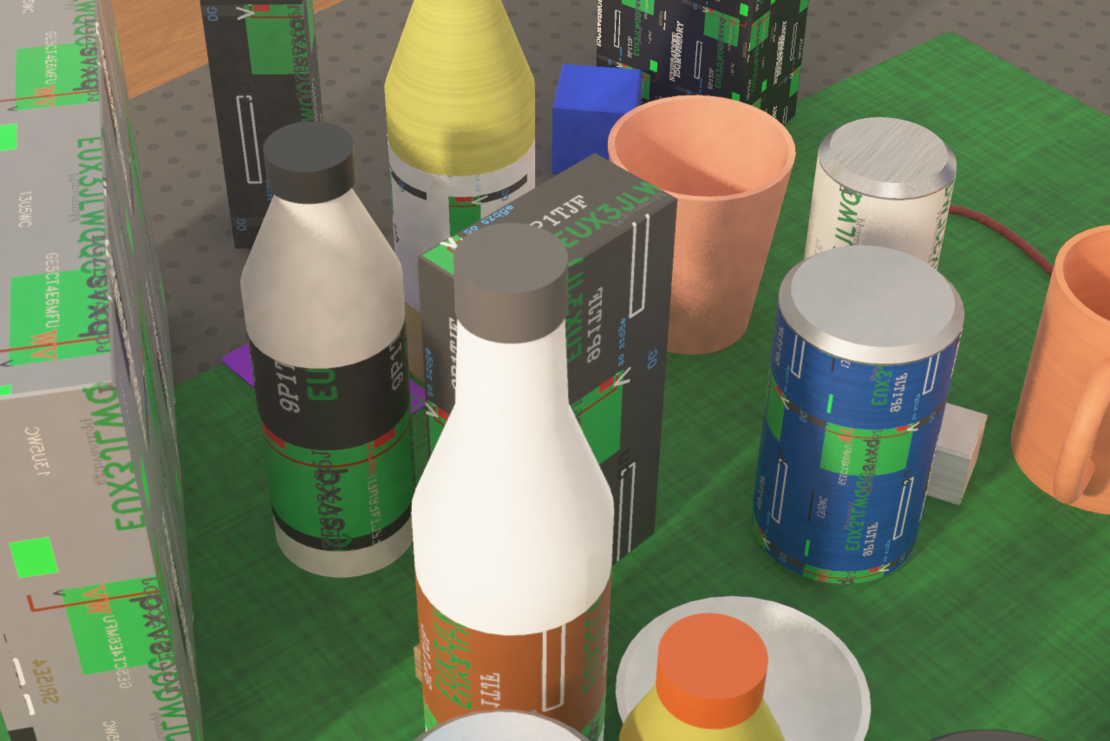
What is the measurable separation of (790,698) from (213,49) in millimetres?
377

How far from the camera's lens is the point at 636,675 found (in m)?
0.613

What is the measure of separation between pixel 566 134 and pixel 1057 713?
382mm

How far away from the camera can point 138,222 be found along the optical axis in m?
0.655

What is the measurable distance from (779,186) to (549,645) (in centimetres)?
27.8

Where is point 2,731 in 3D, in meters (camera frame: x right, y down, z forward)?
(-0.198, 0.129, 0.613)

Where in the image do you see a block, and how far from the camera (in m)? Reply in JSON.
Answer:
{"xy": [590, 110], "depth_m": 0.848}

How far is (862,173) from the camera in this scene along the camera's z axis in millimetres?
645

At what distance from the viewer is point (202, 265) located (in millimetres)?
820

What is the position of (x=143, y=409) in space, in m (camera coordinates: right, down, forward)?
(-0.129, 0.012, 0.538)

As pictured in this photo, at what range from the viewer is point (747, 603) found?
63.0 cm

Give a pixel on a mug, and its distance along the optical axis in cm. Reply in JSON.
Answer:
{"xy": [1070, 380], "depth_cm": 67.0}

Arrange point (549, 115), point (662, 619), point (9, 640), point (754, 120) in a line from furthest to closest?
point (549, 115)
point (754, 120)
point (662, 619)
point (9, 640)

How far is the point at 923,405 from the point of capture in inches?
23.95

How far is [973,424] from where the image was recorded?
69.6 centimetres

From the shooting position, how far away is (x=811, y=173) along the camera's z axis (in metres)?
0.879

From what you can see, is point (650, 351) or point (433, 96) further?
point (433, 96)

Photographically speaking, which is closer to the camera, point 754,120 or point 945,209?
point 945,209

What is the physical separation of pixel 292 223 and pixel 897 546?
0.262m
